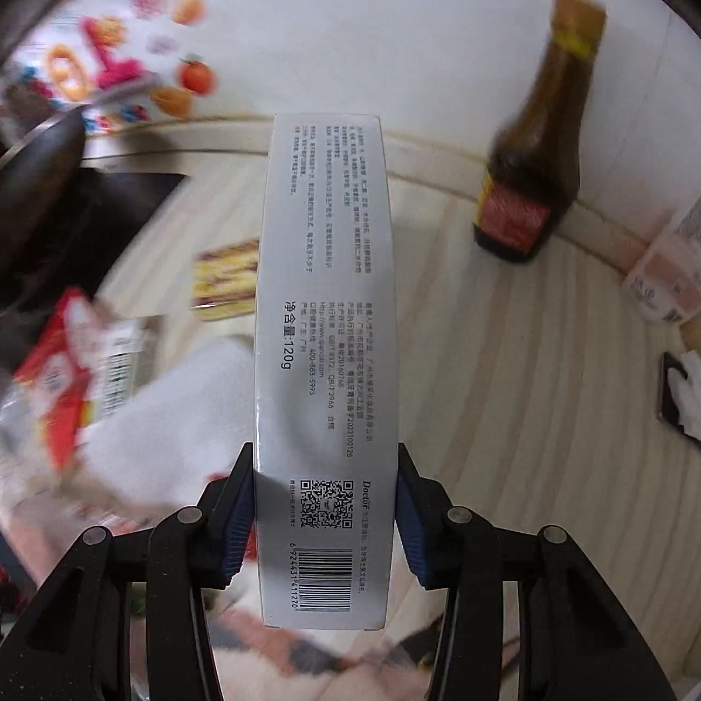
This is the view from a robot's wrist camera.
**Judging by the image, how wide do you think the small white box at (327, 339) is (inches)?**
About 1.8 in across.

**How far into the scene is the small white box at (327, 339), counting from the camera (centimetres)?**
Its depth is about 10.5 cm.

